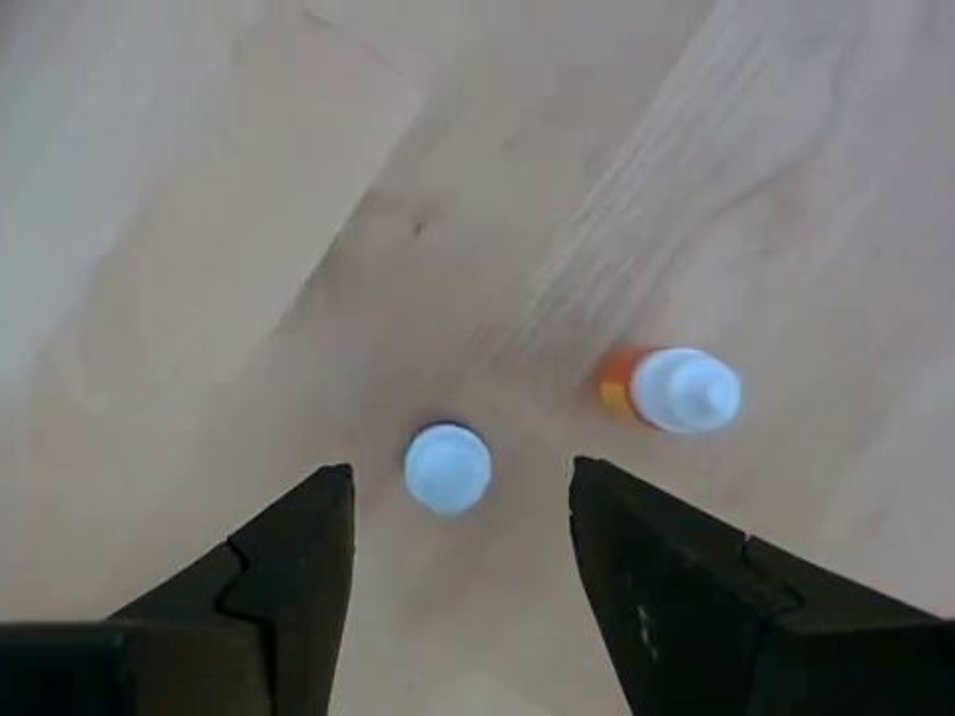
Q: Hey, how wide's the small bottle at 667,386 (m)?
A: I'd put it at 0.017 m.
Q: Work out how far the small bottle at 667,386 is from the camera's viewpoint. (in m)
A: Estimated at 0.126 m.
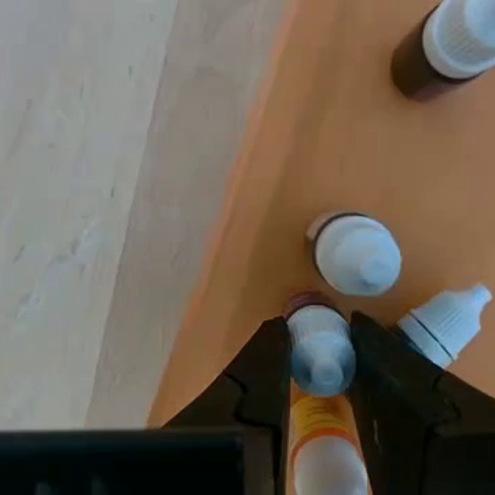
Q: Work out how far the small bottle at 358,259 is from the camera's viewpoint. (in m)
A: Estimated at 0.098 m.
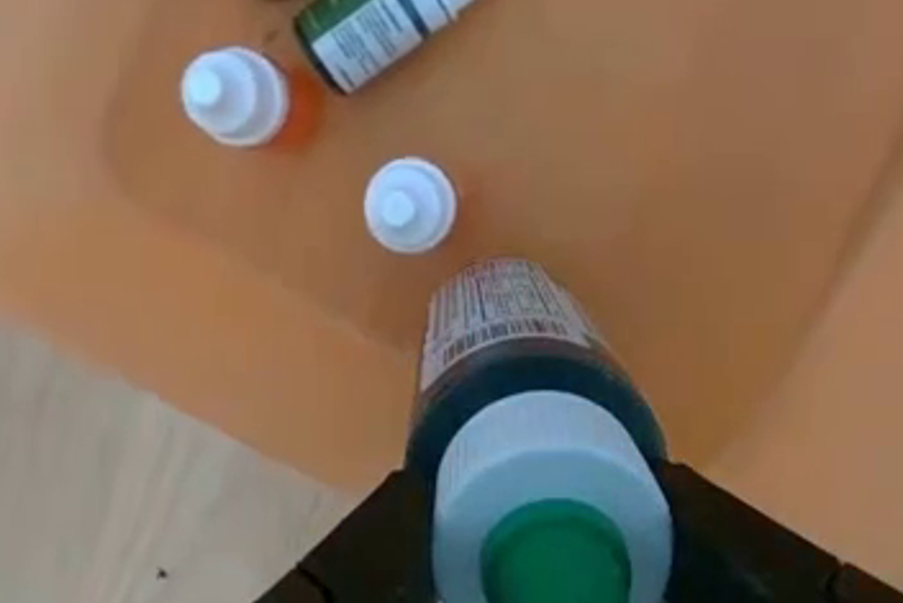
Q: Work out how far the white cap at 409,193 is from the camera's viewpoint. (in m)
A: Estimated at 0.150 m.
